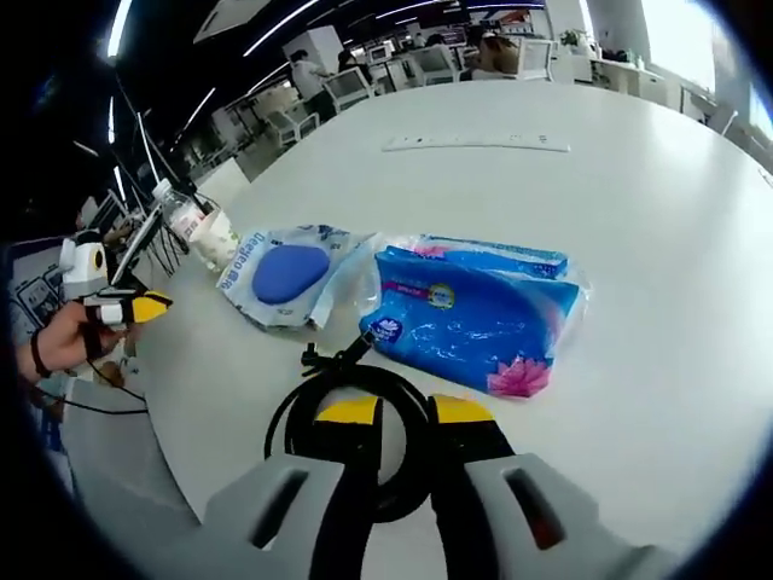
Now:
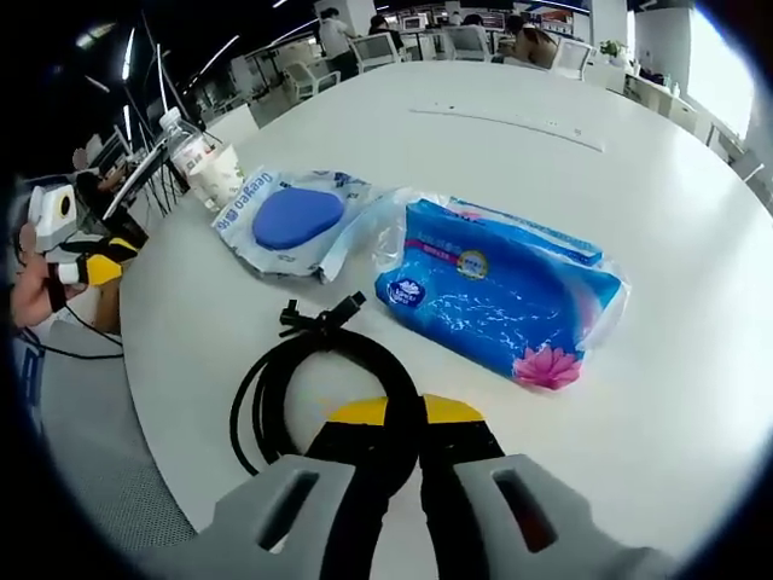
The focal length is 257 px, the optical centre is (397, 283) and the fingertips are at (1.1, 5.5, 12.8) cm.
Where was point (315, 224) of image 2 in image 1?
[306, 277]
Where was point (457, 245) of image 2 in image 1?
[425, 282]
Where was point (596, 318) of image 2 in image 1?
[561, 324]
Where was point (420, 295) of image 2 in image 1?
[399, 330]
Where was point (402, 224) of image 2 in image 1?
[375, 270]
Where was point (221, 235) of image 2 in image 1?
[226, 294]
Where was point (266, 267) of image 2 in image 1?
[269, 321]
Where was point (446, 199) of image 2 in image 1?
[415, 239]
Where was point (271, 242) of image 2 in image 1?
[270, 298]
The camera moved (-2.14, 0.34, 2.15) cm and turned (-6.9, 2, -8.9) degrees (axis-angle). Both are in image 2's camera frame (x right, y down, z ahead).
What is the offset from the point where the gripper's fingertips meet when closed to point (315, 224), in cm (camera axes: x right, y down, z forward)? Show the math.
In image 1: (306, 277)
Lens distortion: small
Corrected for the turn = (306, 277) rotated by (6.9, -2, 8.9) degrees = (299, 230)
Parallax in x = 299 - 315 = -16 px
Pixels from centre = 299 - 397 = -98 px
Depth = (focal length * move right - pixels from centre * move ahead) / parallax = (257 * (-2.14) - (-98) * 2.15) / (-16) = (-549.98 - (-210.7)) / (-16) = -339.28 / (-16) = 21.2 cm
Right of the camera: about -7.2 cm
Down from the camera: about -5.2 cm
From the fingertips = (right, down, depth) - fingertips = (-7.2, -5.2, 21.2) - (1.1, 5.5, 12.8) = (-8.3, -10.7, 8.4) cm
Is that point where the fingertips would close? no
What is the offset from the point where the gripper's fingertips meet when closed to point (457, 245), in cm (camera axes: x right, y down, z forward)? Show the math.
In image 1: (425, 282)
Lens distortion: small
Corrected for the turn = (425, 282) rotated by (6.9, -2, 8.9) degrees = (418, 255)
Parallax in x = 418 - 457 = -39 px
Pixels from centre = 418 - 397 = 21 px
Depth = (focal length * move right - pixels from centre * move ahead) / parallax = (257 * (-2.14) - 21 * 2.15) / (-39) = (-549.98 - 45.15) / (-39) = -595.13 / (-39) = 15.3 cm
Right of the camera = (x - centre x) * depth / focal length = (457 - 397) * 15.3 / 257 = 3.6 cm
Down from the camera = (y - centre y) * depth / focal length = (245 - 283) * 15.3 / 257 = -2.3 cm
From the fingertips = (right, down, depth) - fingertips = (3.6, -2.3, 15.3) - (1.1, 5.5, 12.8) = (2.5, -7.8, 2.5) cm
Is that point where the fingertips would close? no
